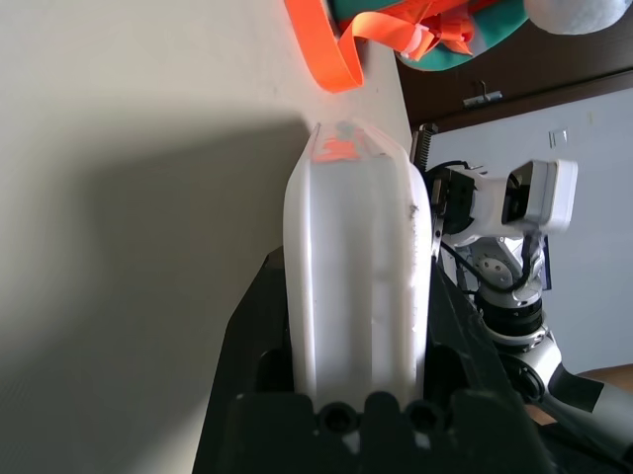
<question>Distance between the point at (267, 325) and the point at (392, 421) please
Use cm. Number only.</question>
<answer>3.3</answer>
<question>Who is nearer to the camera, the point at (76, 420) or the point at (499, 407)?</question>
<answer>point at (499, 407)</answer>
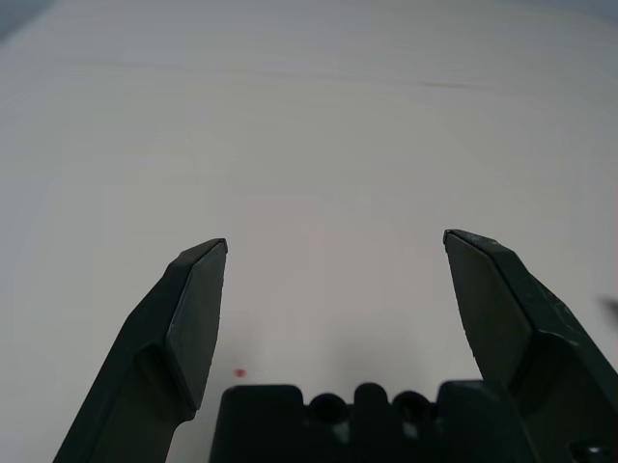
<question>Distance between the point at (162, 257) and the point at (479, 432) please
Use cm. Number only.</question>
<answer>19.9</answer>
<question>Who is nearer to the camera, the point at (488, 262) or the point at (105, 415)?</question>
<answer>point at (105, 415)</answer>
